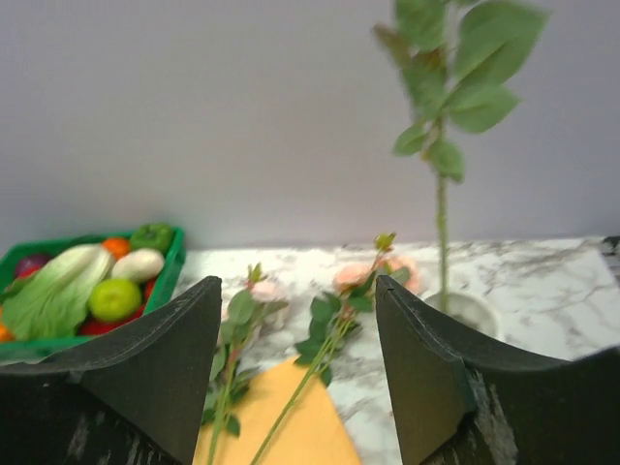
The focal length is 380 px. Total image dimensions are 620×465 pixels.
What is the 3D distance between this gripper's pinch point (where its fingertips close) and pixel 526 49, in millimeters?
188

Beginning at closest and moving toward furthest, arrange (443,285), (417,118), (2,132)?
(417,118) < (443,285) < (2,132)

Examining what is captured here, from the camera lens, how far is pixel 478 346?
0.078 meters

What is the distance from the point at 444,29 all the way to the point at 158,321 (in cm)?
22.8

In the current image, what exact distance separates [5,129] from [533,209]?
2.834ft

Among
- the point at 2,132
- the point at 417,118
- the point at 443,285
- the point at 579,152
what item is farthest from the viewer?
the point at 2,132

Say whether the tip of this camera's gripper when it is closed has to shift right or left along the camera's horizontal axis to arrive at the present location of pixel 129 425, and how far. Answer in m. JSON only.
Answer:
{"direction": "left", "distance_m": 0.031}

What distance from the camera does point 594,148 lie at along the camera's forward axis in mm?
520

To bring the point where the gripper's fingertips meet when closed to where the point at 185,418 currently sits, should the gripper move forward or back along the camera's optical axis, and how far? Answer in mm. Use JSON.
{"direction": "back", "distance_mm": 42}

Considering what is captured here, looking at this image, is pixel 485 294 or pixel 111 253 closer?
pixel 485 294

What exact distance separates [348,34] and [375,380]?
0.443m

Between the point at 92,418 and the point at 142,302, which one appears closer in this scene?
the point at 92,418

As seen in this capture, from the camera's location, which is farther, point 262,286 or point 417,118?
point 262,286

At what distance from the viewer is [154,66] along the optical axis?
515mm

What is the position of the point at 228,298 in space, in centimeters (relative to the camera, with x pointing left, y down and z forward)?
(14.5, 11.0, 65.2)

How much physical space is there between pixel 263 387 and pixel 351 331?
14.8cm

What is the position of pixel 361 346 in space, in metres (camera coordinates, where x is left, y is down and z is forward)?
(-0.071, 0.161, 0.547)

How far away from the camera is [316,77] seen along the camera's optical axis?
50.1 centimetres

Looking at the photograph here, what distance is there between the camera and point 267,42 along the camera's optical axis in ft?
1.569

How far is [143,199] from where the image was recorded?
68.6 cm

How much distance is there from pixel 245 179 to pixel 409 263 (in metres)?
0.296

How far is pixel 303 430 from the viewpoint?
1.551ft

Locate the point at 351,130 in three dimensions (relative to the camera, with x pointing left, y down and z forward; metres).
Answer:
(-0.055, -0.150, 0.548)

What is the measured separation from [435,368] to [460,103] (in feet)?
0.675

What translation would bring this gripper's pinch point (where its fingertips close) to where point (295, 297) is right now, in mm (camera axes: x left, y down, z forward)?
(22, 85, 482)

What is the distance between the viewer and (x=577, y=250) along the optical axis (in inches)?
23.80

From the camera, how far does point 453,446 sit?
70 mm
